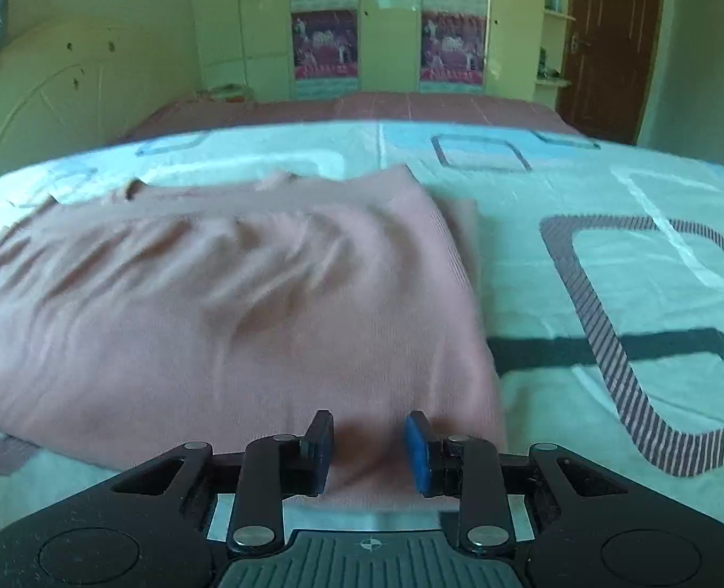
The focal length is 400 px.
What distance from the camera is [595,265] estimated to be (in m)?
0.266

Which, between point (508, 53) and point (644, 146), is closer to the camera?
point (508, 53)

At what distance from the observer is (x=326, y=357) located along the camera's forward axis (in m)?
0.194

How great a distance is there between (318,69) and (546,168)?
7.176ft

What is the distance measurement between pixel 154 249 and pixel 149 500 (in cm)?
24.6

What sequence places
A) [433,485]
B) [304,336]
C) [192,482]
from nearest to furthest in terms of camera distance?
[192,482] < [433,485] < [304,336]

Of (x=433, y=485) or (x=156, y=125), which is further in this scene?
(x=156, y=125)

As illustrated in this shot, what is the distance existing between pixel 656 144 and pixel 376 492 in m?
3.582

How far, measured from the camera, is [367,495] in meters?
0.140

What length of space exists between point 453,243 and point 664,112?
134.62 inches

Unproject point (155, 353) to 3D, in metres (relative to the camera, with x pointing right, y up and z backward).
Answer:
(-0.112, -0.031, -0.194)

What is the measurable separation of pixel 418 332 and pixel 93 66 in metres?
1.723

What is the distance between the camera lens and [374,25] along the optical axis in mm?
1956

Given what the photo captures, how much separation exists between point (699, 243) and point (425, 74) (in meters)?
2.244

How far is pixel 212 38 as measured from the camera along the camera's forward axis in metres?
1.987

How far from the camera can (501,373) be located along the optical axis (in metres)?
0.196

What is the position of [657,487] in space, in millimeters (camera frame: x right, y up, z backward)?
(137, -87, -131)

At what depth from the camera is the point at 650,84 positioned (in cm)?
226.5

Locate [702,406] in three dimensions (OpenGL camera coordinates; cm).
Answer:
(19.4, -6.0, -15.8)

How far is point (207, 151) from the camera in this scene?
1.520 ft

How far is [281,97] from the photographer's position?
7.431 feet

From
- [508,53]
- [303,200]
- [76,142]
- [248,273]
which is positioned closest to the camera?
[248,273]

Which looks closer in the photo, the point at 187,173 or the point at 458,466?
the point at 458,466
